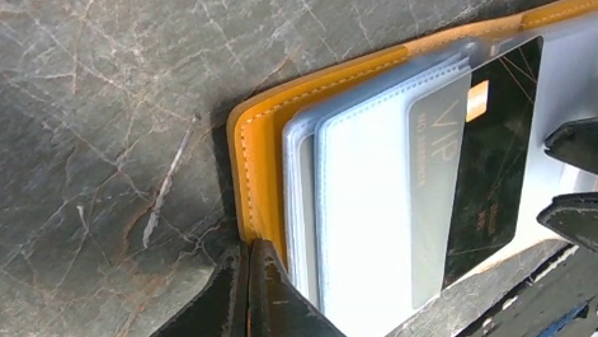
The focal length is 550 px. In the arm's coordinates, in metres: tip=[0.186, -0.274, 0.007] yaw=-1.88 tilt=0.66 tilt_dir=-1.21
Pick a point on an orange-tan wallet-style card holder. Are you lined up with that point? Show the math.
Orange-tan wallet-style card holder: at (260, 116)
Going straight down, the gripper lands at: (242, 247)
Gap right in the picture ≈ 0.002 m
Gap up in the picture ≈ 0.040 m
Picture right, in the arm's axes = (cos(yaw), sin(yaw)) = (cos(-1.88), sin(-1.88)) = (-0.304, -0.953)
Picture up, in the arm's axes = (-sin(yaw), cos(yaw)) = (0.953, -0.304)
Move = gap right · picture right + gap up · picture up = 0.002 · (-0.304, -0.953) + 0.040 · (0.953, -0.304) = (0.038, -0.014) m
New position = tip + move = (0.186, -0.274) + (0.038, -0.014) = (0.224, -0.288) m
Length of the move = √(0.038² + (-0.014)²) = 0.040 m
Lined up (within 0.02 m)? 0.040 ≥ 0.02, so no
